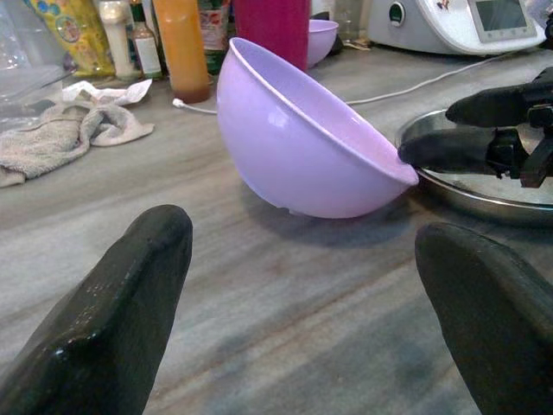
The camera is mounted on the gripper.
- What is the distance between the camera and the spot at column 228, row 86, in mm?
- Approx. 189 mm
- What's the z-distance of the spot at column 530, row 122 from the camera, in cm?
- Approx. 19.7 cm
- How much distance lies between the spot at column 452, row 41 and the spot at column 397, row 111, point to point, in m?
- Approx. 0.246 m
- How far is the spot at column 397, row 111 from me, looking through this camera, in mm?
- Approx. 396 mm
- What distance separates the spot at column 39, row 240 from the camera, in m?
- Approx. 0.228 m
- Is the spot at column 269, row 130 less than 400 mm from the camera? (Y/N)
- Y
